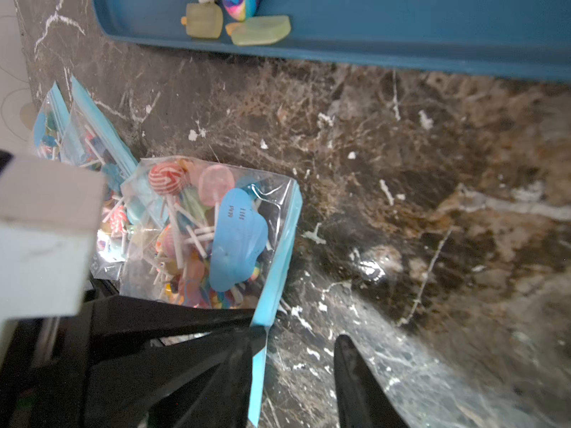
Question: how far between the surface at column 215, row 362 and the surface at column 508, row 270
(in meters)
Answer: It's about 0.126 m.

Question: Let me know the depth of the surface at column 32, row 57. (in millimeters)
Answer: 388 mm, roughly.

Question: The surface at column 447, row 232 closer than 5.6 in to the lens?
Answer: yes

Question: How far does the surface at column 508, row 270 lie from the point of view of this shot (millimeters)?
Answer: 78 mm from the camera.

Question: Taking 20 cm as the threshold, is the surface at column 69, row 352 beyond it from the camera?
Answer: no

